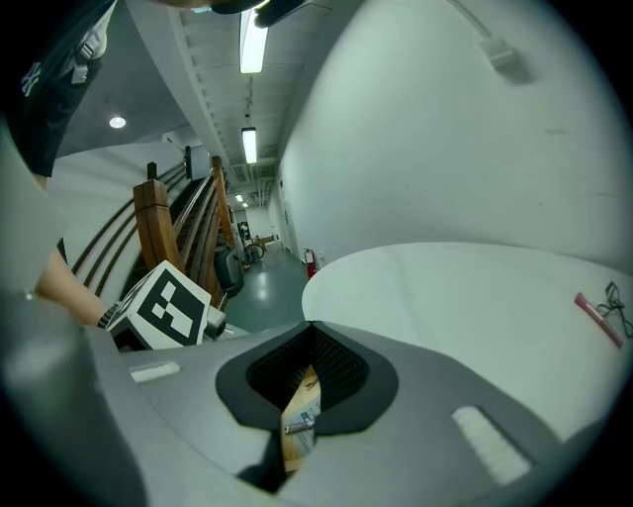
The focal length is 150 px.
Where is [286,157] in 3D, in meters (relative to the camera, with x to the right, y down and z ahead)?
(-0.496, -1.613, 2.355)

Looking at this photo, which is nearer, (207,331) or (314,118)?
(207,331)

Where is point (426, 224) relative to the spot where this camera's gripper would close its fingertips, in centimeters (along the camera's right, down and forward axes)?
(47.3, -16.1, 42.8)

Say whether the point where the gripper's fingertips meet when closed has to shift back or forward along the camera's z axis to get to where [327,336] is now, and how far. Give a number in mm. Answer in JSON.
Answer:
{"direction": "back", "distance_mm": 20}

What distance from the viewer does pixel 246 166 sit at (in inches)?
126.07

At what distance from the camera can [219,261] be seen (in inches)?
75.00

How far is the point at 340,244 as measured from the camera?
4.324 feet

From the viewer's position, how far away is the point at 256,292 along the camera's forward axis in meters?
2.127

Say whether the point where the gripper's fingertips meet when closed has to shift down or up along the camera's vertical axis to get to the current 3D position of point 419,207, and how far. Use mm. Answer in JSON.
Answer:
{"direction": "up", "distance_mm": 234}

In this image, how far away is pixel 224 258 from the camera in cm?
193.3

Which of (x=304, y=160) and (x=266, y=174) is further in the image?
(x=266, y=174)

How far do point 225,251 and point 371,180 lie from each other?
2.118 m

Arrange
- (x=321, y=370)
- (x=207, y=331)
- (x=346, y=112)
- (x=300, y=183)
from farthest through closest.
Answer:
(x=300, y=183)
(x=346, y=112)
(x=207, y=331)
(x=321, y=370)

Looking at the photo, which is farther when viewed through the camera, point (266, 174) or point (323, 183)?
point (266, 174)

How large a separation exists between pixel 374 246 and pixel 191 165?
533.9 centimetres

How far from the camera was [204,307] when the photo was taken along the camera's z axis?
0.404 ft

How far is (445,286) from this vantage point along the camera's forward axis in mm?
219

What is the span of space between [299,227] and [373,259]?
88.13 inches

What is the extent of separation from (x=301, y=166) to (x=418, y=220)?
1.676 metres

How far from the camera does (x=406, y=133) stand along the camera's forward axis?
1.562ft

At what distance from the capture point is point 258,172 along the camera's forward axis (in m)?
3.623

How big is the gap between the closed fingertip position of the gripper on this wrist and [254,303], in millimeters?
2028

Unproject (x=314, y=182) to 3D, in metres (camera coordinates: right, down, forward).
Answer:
(-0.008, -0.734, 1.545)

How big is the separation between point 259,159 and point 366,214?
3132mm

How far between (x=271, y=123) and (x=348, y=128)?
201.2cm

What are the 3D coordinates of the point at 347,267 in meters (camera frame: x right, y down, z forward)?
(0.091, 0.049, 0.408)

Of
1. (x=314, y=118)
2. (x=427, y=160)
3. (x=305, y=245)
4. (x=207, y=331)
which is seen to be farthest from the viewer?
(x=305, y=245)
